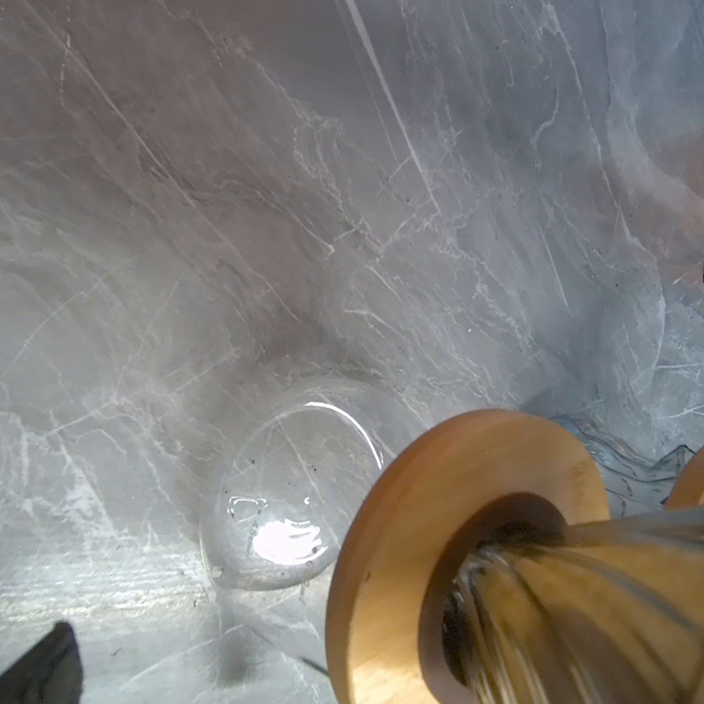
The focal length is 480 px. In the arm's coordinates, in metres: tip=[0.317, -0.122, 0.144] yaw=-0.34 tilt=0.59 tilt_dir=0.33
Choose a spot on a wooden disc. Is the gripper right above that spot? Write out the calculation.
Wooden disc: pixel (494, 471)
Spot straight below the gripper: (169, 469)
Gap right in the picture ≈ 0.061 m
Gap up in the picture ≈ 0.023 m
Picture right, in the arm's axes = (cos(yaw), sin(yaw)) = (cos(-0.34), sin(-0.34)) = (0.943, -0.333)
Picture up, in the arm's axes = (-sin(yaw), cos(yaw)) = (0.333, 0.943)
Move = gap right × picture right + gap up × picture up = 0.061 × (0.943, -0.333) + 0.023 × (0.333, 0.943) = (0.065, 0.001) m
Target = tip + move = (0.317, -0.122) + (0.065, 0.001) = (0.382, -0.121) m
Distance to move = √(0.065² + 0.001²) = 0.065 m
Lined up (within 0.02 m)? 0.065 ≥ 0.02, so no
